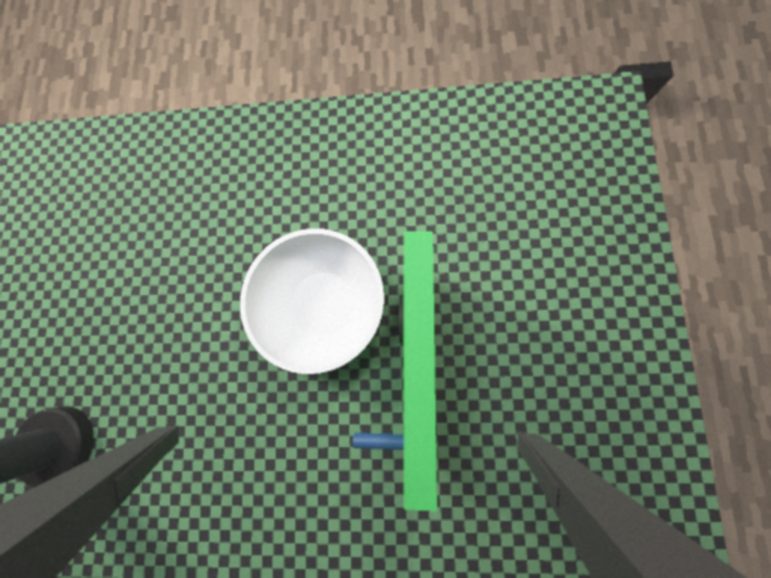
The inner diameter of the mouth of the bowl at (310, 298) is 0.151 m.
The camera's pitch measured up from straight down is 10°.
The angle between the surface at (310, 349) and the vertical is 53°.
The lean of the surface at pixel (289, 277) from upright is 58°.
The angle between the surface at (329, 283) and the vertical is 90°.
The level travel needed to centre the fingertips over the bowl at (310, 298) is 0.118 m.
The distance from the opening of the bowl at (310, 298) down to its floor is 0.048 m.
